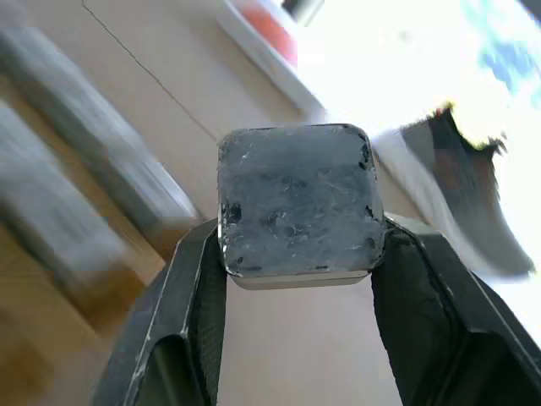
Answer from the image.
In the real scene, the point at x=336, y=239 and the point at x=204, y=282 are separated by 3.1 cm, point to point.
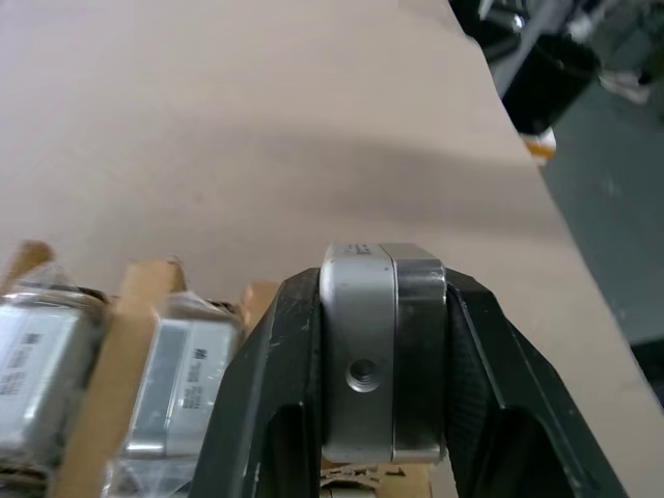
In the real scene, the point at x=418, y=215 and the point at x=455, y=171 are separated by 5.6 cm, point to point.
